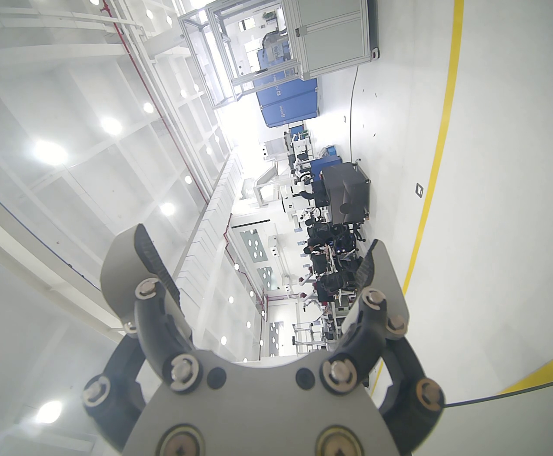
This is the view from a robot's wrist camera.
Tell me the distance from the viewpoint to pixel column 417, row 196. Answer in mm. 1829
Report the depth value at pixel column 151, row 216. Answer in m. 4.572
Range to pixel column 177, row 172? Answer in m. 5.532
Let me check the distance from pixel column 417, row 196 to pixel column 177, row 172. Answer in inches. 218.0
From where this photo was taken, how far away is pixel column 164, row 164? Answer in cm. 521.1
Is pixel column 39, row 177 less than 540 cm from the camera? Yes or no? Yes.
